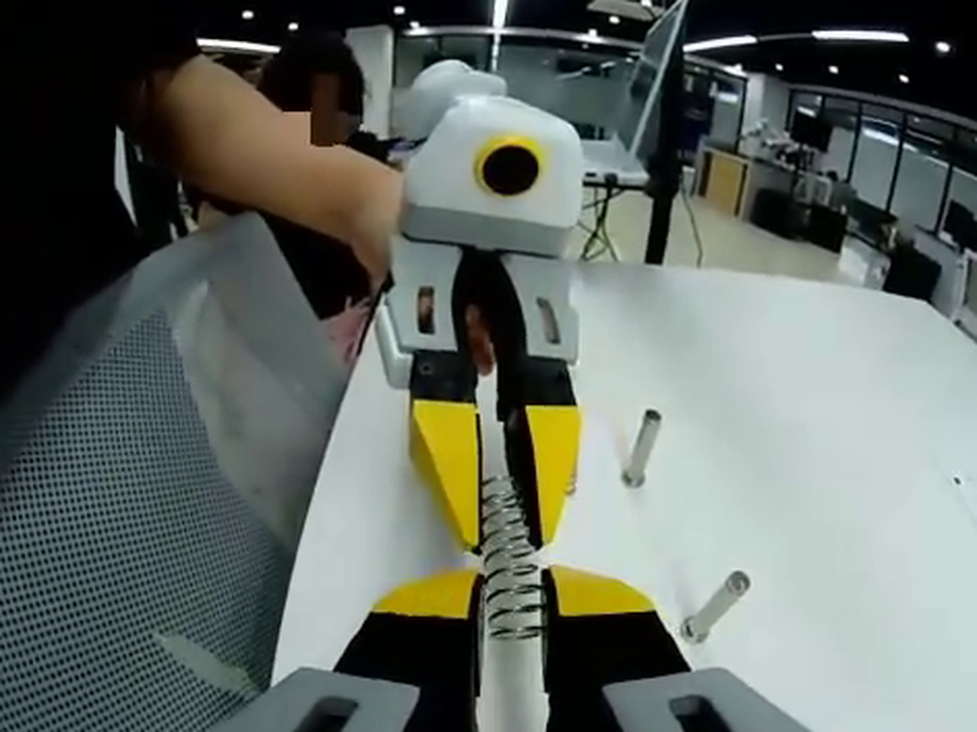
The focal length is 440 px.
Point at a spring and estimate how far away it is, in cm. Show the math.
Location: (514, 596)
Edge pixels: (483, 559), (535, 556)
Apparent size = sqrt((535 - 483)^2 + (559 - 556)^2) = 52 px
Physical size ≈ 1.5 cm
Distance from the camera = focal length * physical size / apparent size = 440 * 1.5 / 52 = 12.7 cm
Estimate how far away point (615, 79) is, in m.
4.472
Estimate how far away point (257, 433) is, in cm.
26.6
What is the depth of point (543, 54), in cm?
442.5
